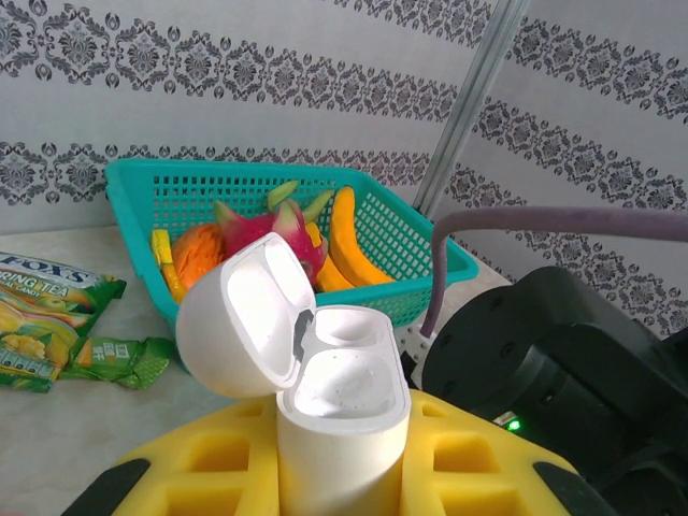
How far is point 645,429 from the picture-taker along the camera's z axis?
5.63 inches

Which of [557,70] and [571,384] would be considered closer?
[571,384]

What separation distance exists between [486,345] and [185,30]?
463mm

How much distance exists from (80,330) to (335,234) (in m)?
0.29

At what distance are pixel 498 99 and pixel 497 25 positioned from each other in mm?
122

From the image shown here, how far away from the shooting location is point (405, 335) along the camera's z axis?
259mm

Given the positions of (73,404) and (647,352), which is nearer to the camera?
(647,352)

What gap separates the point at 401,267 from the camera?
1.816 ft

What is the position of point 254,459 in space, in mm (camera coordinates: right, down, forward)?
(-12, 29, 62)

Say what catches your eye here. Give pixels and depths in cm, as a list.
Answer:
- white rounded plastic charging case [344, 426]: 6.0 cm
- basket [151, 200]: 47.1 cm

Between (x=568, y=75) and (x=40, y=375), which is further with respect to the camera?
(x=568, y=75)

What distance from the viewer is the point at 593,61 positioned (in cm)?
64.1

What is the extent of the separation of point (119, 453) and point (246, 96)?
16.69 inches

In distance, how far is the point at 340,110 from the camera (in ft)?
2.11

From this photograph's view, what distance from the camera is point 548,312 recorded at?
0.14 metres

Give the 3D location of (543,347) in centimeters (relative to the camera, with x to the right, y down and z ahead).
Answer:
(6.5, 2.7, 13.3)

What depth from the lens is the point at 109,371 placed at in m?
0.34

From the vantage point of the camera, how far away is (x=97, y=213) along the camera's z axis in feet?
1.66
